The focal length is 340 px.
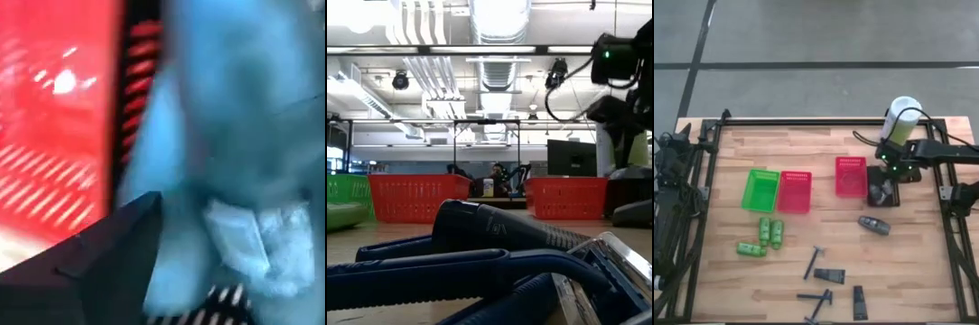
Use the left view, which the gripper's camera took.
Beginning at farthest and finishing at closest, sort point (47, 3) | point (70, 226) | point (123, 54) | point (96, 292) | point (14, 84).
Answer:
1. point (14, 84)
2. point (47, 3)
3. point (70, 226)
4. point (123, 54)
5. point (96, 292)

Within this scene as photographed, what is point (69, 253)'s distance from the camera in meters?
0.07

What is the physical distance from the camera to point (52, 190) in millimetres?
177

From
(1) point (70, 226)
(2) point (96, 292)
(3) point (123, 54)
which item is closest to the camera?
(2) point (96, 292)

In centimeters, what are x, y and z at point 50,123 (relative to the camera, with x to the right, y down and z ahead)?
(-6.3, -2.3, 21.0)

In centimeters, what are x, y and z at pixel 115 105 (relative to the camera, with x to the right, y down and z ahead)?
(-1.5, -1.9, 11.7)

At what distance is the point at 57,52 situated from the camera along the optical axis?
192 millimetres

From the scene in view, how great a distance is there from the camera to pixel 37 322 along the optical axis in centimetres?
5.2

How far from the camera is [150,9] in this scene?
0.11 metres

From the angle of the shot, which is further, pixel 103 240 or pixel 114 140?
pixel 114 140

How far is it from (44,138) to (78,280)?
0.17 m

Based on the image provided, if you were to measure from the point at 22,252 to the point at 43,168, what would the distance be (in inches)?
3.99

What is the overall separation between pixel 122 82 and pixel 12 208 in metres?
0.09

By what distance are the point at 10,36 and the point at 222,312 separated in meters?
0.18

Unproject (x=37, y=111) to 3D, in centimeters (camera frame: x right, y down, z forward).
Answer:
(-7.0, -3.0, 21.1)

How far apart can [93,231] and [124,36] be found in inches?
2.40

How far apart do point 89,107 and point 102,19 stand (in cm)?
4.7

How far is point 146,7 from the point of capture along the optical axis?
108 millimetres

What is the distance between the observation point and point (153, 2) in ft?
0.35

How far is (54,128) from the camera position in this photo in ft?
0.69

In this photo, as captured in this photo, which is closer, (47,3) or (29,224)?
(29,224)

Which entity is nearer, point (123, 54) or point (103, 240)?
point (103, 240)

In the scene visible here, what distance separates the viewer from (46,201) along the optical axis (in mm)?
170
